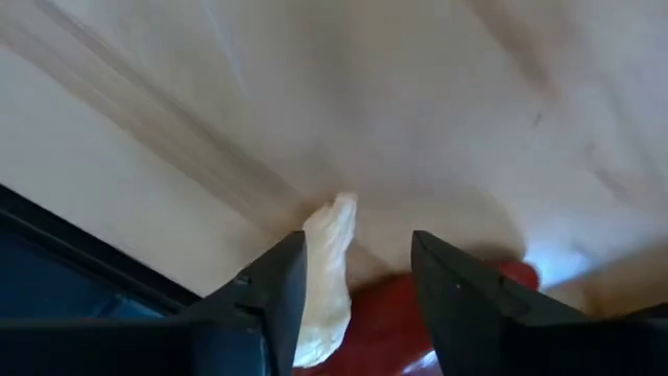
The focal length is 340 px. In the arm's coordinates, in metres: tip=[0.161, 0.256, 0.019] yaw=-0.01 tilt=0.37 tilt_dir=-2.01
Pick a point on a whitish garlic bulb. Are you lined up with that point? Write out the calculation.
Whitish garlic bulb: pixel (326, 274)
Going straight down, the gripper lands at: (371, 204)
Offset right in the picture ≈ -0.013 m
Offset up in the picture ≈ -0.013 m
Picture right, in the arm's axes = (cos(yaw), sin(yaw)) = (cos(-0.01), sin(-0.01)) = (1.000, -0.010)
Picture up, in the arm's axes = (-sin(yaw), cos(yaw)) = (0.010, 1.000)
Move = offset right * picture right + offset up * picture up = -0.013 * (1.000, -0.010) + (-0.013) * (0.010, 1.000) = (-0.013, -0.013) m
Target = tip + move = (0.161, 0.256) + (-0.013, -0.013) = (0.148, 0.243) m
Length of the move = sqrt((-0.013)^2 + (-0.013)^2) = 0.018 m
Lined up (within 0.02 m)? 0.018 < 0.02, so yes
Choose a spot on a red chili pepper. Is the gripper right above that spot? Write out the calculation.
Red chili pepper: pixel (388, 314)
Going straight down, the gripper lands at: (371, 204)
Offset right in the picture ≈ 0.011 m
Offset up in the picture ≈ -0.041 m
Picture right, in the arm's axes = (cos(yaw), sin(yaw)) = (cos(-0.01), sin(-0.01)) = (1.000, -0.010)
Picture up, in the arm's axes = (-sin(yaw), cos(yaw)) = (0.010, 1.000)
Move = offset right * picture right + offset up * picture up = 0.011 * (1.000, -0.010) + (-0.041) * (0.010, 1.000) = (0.011, -0.041) m
Target = tip + move = (0.161, 0.256) + (0.011, -0.041) = (0.172, 0.215) m
Length of the move = sqrt(0.011^2 + (-0.041)^2) = 0.042 m
Lined up (within 0.02 m)? 0.042 >= 0.02, so no
